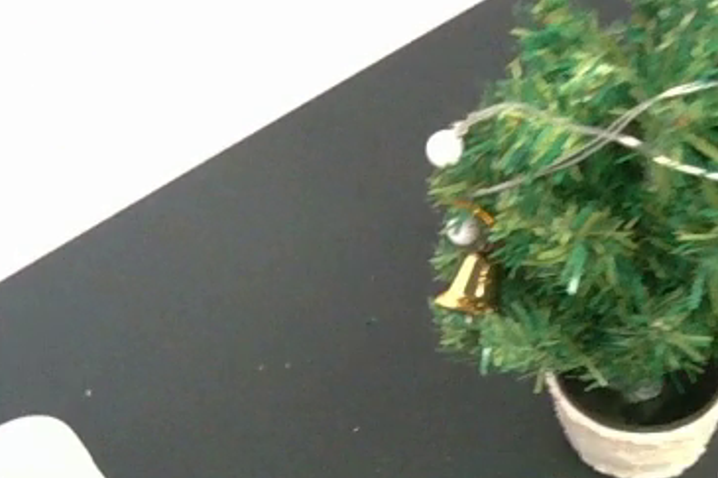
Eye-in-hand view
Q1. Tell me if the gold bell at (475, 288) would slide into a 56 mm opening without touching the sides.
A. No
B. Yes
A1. B.

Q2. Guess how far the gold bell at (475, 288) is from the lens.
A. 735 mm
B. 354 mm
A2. B.

